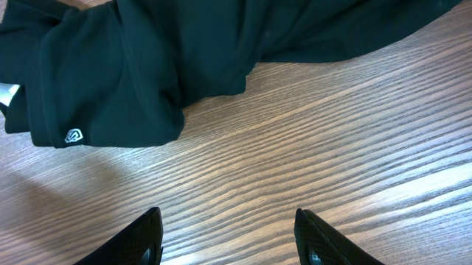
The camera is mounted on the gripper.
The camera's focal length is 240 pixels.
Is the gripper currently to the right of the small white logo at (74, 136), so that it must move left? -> Yep
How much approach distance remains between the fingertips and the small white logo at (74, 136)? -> Something like 0.134 m.
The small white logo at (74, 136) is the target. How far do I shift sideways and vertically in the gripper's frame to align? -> It's 0.154 m to the left and 0.028 m down in the gripper's frame.
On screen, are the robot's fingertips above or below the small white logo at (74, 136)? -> In the photo, the robot's fingertips are below the small white logo at (74, 136).
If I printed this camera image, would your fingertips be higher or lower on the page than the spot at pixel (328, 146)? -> The fingertips are lower in the camera image.
